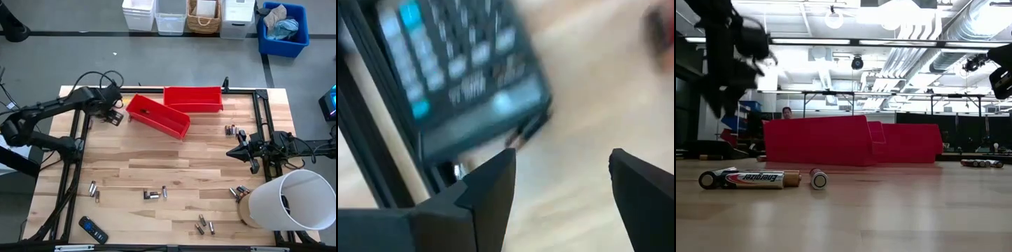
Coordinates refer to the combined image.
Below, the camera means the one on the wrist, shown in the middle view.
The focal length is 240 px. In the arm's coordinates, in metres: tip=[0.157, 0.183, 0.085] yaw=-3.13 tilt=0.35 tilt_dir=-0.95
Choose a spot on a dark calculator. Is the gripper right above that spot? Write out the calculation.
Dark calculator: at (458, 64)
Where the gripper would land: (578, 134)
Offset right in the image ≈ -0.086 m
Offset up in the image ≈ 0.055 m
Image right, in the arm's axes = (cos(yaw), sin(yaw)) = (cos(-3.13), sin(-3.13)) = (-1.000, -0.012)
Image up, in the arm's axes = (-sin(yaw), cos(yaw)) = (0.012, -1.000)
Move = offset right × image right + offset up × image up = -0.086 × (-1.000, -0.012) + 0.055 × (0.012, -1.000) = (0.087, -0.054) m
New position = tip + move = (0.157, 0.183) + (0.087, -0.054) = (0.244, 0.129) m
Distance to move = √(0.087² + (-0.054)²) = 0.102 m
Lined up (within 0.02 m)? 0.102 ≥ 0.02, so no
